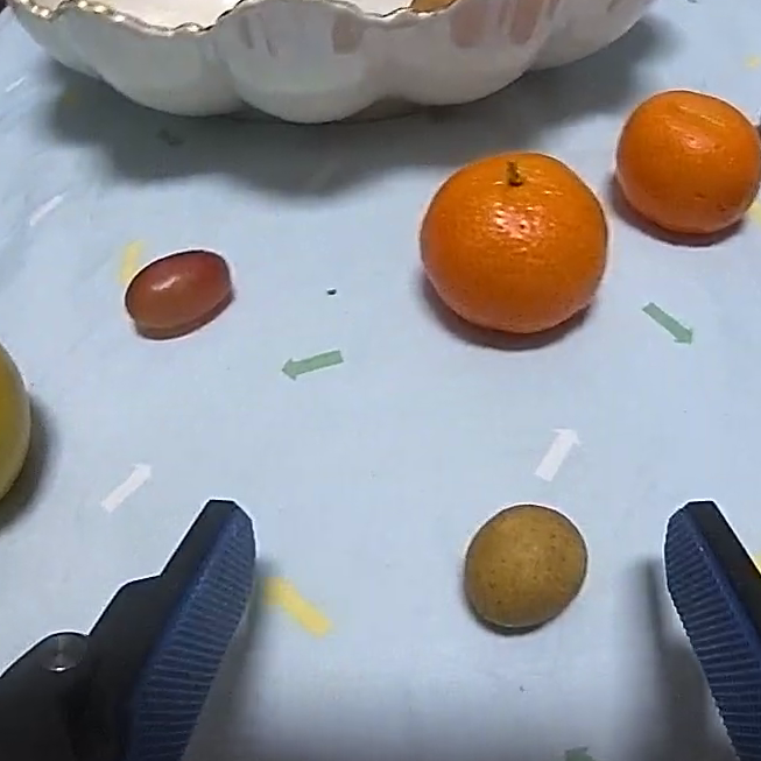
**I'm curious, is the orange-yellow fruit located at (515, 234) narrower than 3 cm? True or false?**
False

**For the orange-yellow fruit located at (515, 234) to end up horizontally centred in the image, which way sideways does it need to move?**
Left

